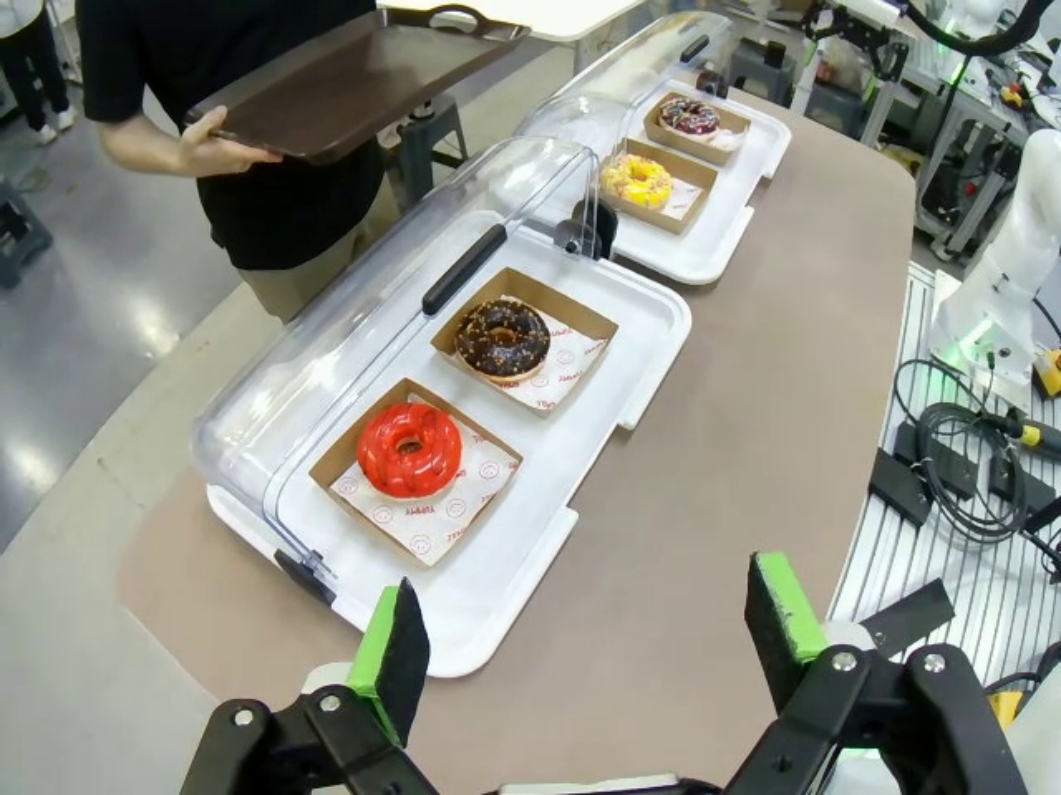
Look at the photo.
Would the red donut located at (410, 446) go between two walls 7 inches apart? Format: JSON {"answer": true}
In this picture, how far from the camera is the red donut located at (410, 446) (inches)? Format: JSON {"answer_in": 20.4}
